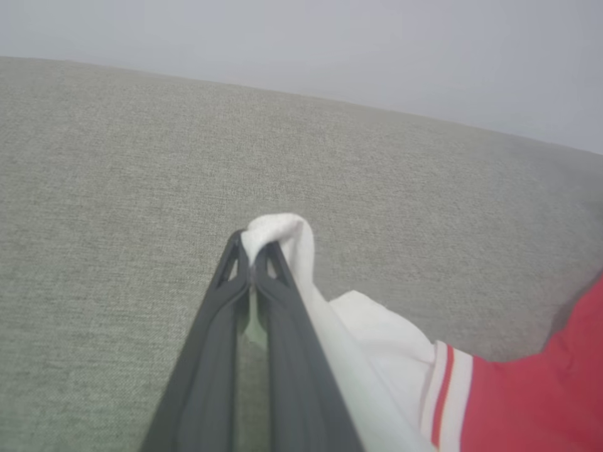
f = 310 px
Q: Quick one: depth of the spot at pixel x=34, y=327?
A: The spot at pixel x=34, y=327 sits about 12.0 centimeters away.
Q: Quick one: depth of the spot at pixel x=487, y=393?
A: The spot at pixel x=487, y=393 sits about 14.7 centimeters away.
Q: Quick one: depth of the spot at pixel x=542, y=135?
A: The spot at pixel x=542, y=135 sits about 64.6 centimeters away.
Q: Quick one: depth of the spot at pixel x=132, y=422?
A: The spot at pixel x=132, y=422 sits about 11.2 centimeters away.
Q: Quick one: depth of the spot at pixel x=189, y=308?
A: The spot at pixel x=189, y=308 sits about 14.5 centimeters away.
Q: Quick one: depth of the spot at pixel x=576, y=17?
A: The spot at pixel x=576, y=17 sits about 48.9 centimeters away.
